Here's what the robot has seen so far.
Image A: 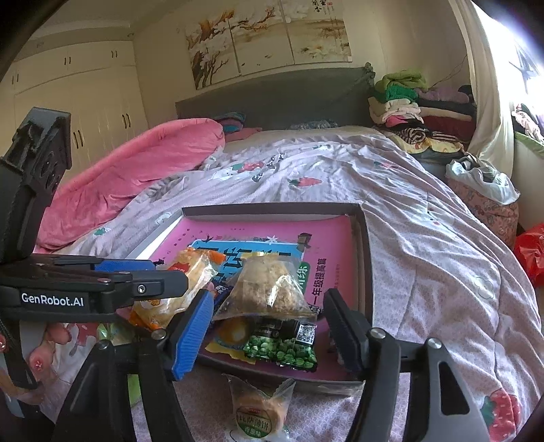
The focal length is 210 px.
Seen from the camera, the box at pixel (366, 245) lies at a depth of 0.197 m.
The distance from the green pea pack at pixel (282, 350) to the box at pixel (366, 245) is 0.133 m.
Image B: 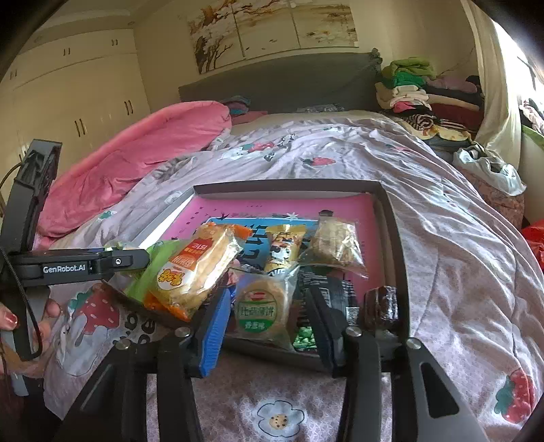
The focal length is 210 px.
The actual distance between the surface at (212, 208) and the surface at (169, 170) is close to 0.352 m.
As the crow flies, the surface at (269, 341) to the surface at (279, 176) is 0.345 m.
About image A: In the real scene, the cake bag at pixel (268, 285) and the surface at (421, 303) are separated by 0.144 m, point to point.
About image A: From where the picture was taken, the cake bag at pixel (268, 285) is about 0.152 m away.
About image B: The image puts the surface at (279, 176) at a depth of 0.403 m.
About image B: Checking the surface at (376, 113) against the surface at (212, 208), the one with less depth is the surface at (212, 208).
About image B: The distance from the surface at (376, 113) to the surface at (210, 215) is 1.560 m.
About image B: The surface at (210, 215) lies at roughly 0.303 m from the camera.
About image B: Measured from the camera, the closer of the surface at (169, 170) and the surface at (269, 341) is the surface at (269, 341).
